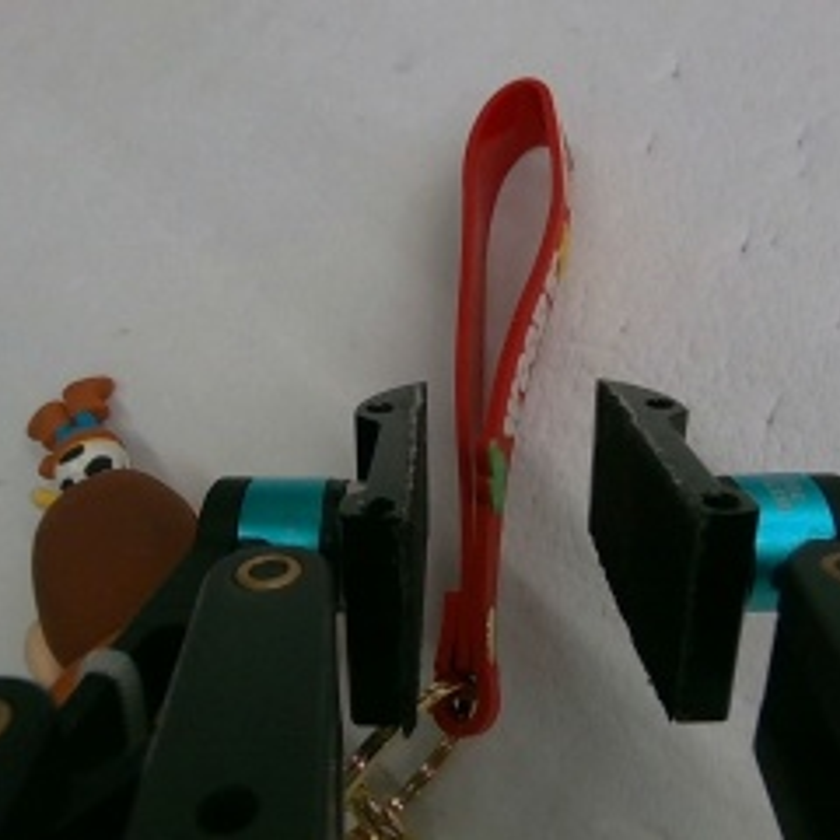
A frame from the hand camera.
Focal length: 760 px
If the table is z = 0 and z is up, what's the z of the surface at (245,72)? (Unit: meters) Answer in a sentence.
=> Its height is 0.000 m.
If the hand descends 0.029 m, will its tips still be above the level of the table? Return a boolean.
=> False.
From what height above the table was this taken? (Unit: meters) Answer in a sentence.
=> It's 0.125 m up.
